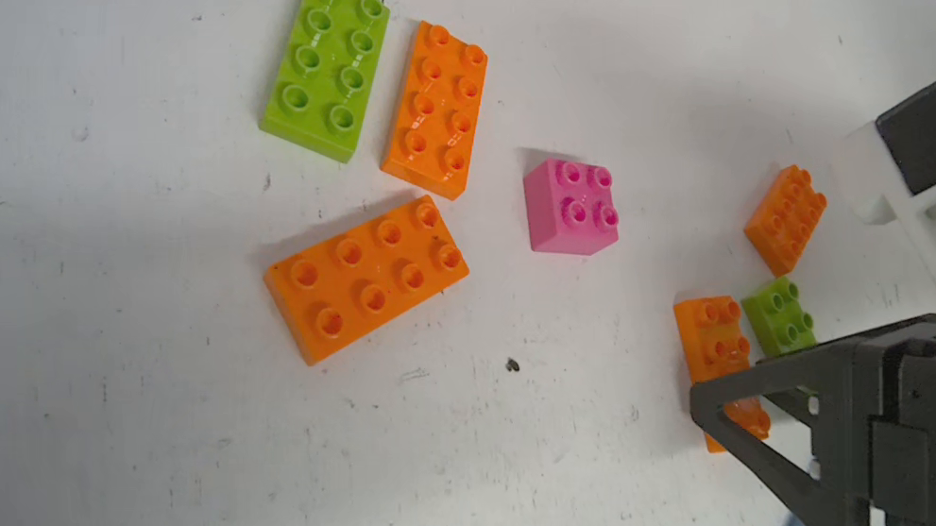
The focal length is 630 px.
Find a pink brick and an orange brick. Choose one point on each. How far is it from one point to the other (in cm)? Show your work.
Pink brick: at (569, 189), depth ≈ 25.9 cm
Orange brick: at (342, 287), depth ≈ 20.6 cm
Gap in the image plane ≈ 8.6 cm
Depth gap = 25.9 − 20.6 = 5.3 cm
Straight-line distance = √(gap in the image plane² + depth gap²) = √(8.6² + 5.3²) = 10.1 cm
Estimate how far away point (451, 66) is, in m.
0.258
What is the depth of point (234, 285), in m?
0.198
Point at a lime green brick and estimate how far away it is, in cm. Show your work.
Pixel: (323, 78)
Edges: (285, 50), (373, 80)
Span in the image = √((373 − 285)² + (80 − 50)²) = 93 px
True span ≈ 3.2 cm
Depth = focal length × true span / span in the image = 630 × 3.2 / 93 = 21.7 cm
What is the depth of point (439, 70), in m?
0.248
